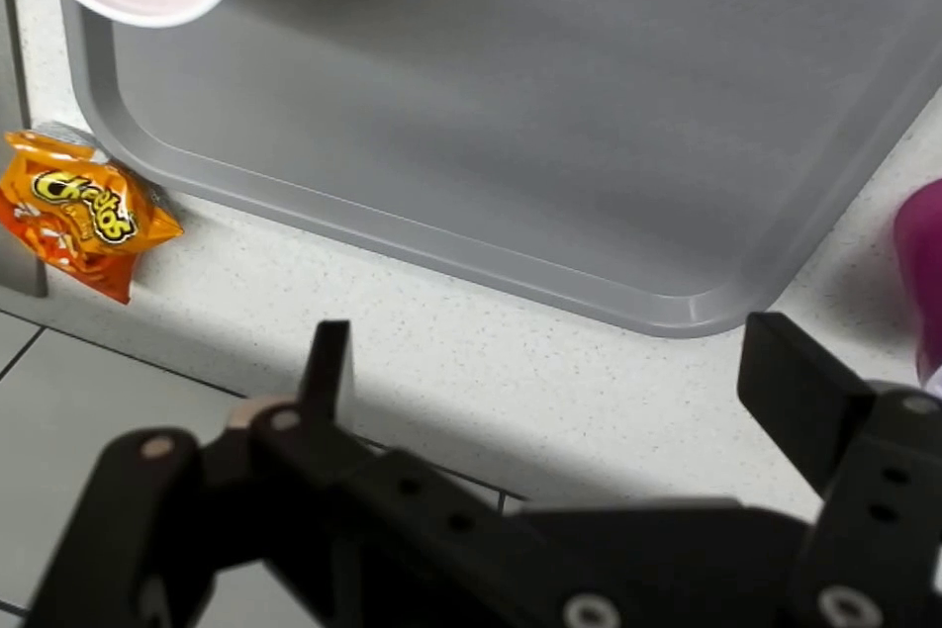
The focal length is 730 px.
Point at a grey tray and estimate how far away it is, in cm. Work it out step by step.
Pixel: (583, 107)
Endpoints: (92, 126), (906, 126)
Span in the image = 906 - 92 = 814 px
Actual span ≈ 42.9 cm
Distance = focal length × actual span / span in the image = 730 × 42.9 / 814 = 38.5 cm
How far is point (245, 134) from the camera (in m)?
0.44
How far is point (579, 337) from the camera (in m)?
0.47
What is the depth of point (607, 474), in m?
0.54
